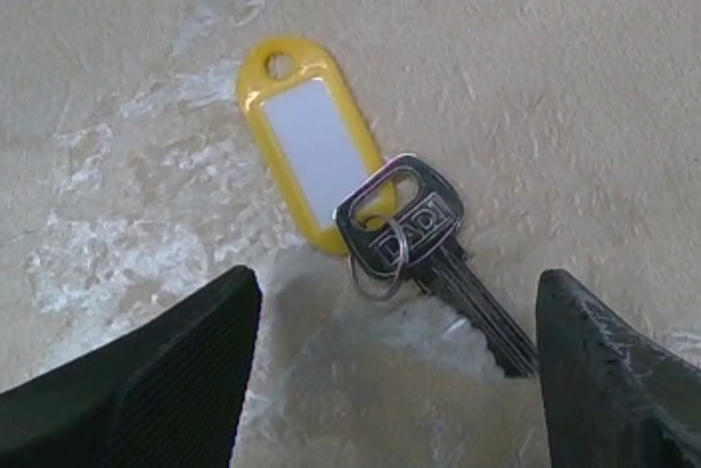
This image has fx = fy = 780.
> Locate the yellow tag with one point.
(x=305, y=144)
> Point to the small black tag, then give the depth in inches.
Not in this picture.
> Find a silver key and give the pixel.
(x=435, y=253)
